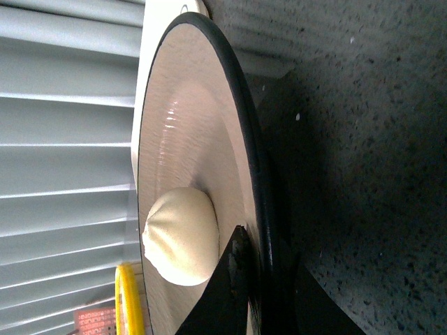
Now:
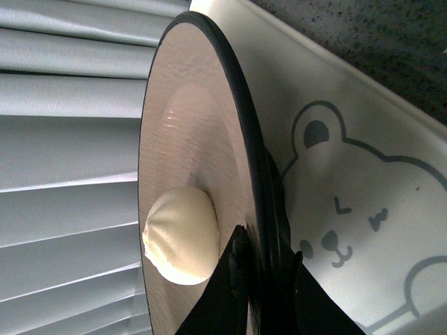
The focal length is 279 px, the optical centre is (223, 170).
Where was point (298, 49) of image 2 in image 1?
out of view
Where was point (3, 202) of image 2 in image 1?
[32, 113]
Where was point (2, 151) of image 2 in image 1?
[35, 69]
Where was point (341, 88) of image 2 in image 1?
out of view
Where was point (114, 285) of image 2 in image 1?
[109, 205]
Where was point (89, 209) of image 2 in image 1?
[90, 128]
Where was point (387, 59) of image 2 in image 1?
out of view
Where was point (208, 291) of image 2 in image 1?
on the gripper
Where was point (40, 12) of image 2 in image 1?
out of view
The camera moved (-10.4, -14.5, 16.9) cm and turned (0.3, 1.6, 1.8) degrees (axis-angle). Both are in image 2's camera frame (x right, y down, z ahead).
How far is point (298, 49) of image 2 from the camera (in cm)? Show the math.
In image 1: out of view, so can't triangulate
Depth ≈ 13.8 cm
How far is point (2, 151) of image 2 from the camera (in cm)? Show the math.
In image 1: (35, 69)
Lens distortion: small
Without the rotation = (35, 69) rotated by (-0.3, -1.6, -1.8) degrees = (21, 75)
Parallax in y = 75 - 151 = -76 px
Pixels from centre = 75 - 170 = -95 px
Depth = (focal length * move down - pixels from centre * move ahead) / parallax = (279 * (-14.5) - (-95) * 16.9) / (-76) = (-4045.5 - (-1605.5)) / (-76) = -2440 / (-76) = 32.1 cm
